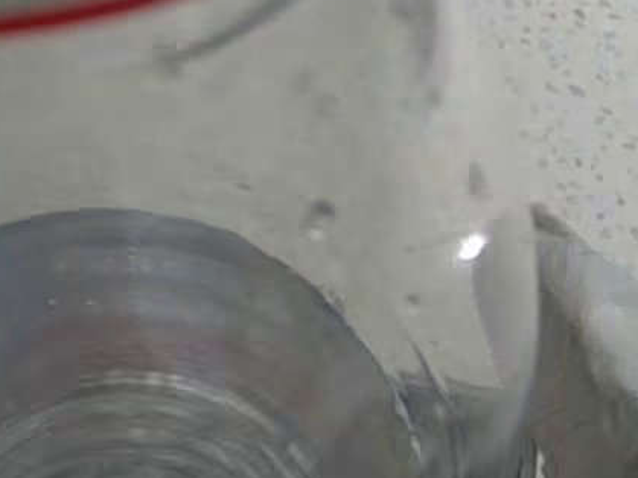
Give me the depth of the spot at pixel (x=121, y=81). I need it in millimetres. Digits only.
266

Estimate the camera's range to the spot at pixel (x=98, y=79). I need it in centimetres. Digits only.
26.5

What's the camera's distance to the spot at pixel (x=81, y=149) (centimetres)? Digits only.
25.1

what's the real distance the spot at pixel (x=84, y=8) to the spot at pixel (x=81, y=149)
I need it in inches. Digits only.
2.1

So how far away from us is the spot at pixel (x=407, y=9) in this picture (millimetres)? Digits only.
290

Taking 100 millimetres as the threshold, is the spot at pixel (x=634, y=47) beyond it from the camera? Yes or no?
Yes.

